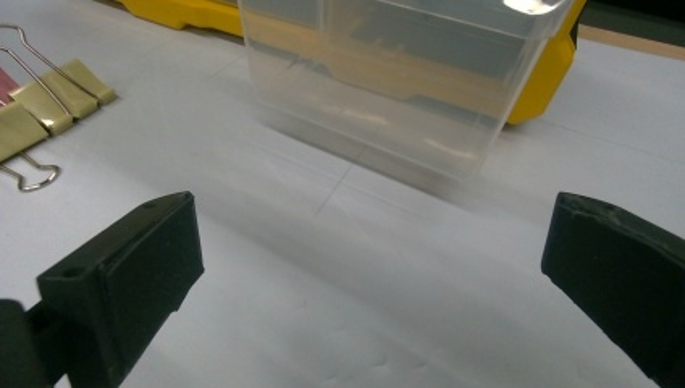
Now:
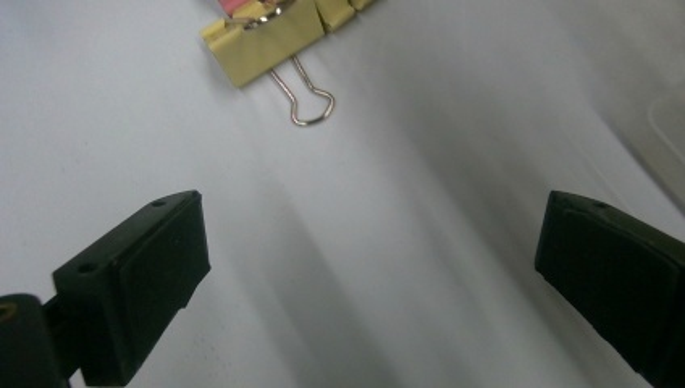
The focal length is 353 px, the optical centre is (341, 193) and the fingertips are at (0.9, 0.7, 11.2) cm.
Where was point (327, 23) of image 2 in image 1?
[48, 126]
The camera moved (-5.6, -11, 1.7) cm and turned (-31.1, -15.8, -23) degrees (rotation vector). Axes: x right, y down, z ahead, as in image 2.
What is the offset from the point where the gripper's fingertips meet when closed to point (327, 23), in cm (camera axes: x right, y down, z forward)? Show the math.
Same point in image 1: (48, 126)
Lens distortion: small
Corrected for the turn = (48, 126) rotated by (31.1, 15.8, 23) degrees = (205, -208)
Parallax in y = -208 − 23 = -231 px
Pixels from centre = -208 − 193 = -401 px
Depth = (focal length × move down − pixels from centre × move ahead) / parallax = (353 × (-11) − (-401) × 1.7) / (-231) = (-3883 − (-681.7)) / (-231) = -3201.3 / (-231) = 13.9 cm
Right of the camera = (x − centre x) × depth / focal length = (327 − 341) × 13.9 / 353 = -0.6 cm
Down from the camera = (y − centre y) × depth / focal length = (23 − 193) × 13.9 / 353 = -6.7 cm
Offset = (right, down, depth) − fingertips = (-0.6, -6.7, 13.9) − (0.9, 0.7, 11.2) = (-1.5, -7.4, 2.7) cm
If I closed now, would that point be between the fingertips? no
